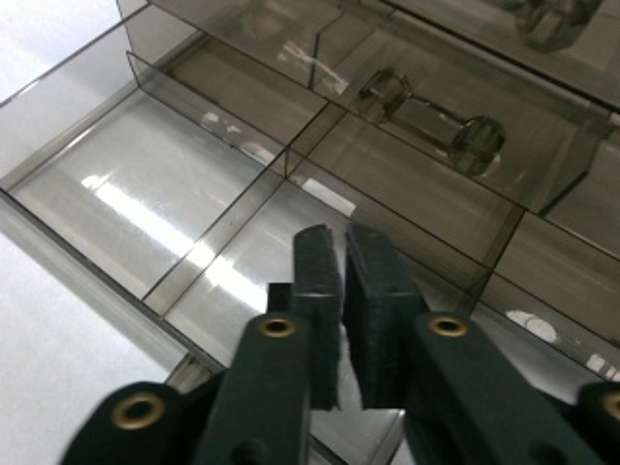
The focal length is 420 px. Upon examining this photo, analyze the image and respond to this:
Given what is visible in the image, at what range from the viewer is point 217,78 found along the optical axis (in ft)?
0.55

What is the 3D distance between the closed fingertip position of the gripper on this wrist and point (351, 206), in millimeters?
41

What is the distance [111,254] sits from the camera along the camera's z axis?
134 mm

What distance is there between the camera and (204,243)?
0.456 ft

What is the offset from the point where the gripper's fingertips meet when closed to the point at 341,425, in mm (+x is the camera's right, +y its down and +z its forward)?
(2, 46, 3)

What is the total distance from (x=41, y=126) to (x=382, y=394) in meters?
0.16

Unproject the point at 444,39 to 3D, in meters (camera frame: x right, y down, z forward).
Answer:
(0.029, -0.041, 0.091)

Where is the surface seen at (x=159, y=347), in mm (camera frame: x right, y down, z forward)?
(-44, 33, 121)

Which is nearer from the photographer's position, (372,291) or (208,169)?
(372,291)

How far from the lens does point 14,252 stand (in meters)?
0.13

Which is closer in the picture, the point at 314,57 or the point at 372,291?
the point at 372,291

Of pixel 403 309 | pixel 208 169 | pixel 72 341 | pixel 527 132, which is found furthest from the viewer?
pixel 208 169

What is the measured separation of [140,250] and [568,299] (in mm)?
139

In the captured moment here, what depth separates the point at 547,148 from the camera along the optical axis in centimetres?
9.5

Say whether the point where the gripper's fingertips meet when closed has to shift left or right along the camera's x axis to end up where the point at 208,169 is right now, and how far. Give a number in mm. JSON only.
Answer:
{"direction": "left", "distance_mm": 44}

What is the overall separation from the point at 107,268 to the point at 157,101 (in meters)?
0.07

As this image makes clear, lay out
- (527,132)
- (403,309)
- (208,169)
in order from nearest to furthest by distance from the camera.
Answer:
(403,309) < (527,132) < (208,169)

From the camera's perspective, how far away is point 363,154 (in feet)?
0.52

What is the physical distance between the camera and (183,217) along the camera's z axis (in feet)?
0.47

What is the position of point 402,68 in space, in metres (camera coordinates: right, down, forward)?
(0.022, -0.039, 0.101)

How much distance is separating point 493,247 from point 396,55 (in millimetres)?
75

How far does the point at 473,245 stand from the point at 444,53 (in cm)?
7.2

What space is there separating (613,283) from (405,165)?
0.08 m

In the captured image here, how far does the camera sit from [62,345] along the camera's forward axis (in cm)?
11.9

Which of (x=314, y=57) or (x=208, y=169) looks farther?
(x=208, y=169)

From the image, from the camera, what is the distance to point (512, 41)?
3.11 inches

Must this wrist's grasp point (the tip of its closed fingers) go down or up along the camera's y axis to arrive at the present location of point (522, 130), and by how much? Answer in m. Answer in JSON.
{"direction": "up", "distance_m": 0.029}
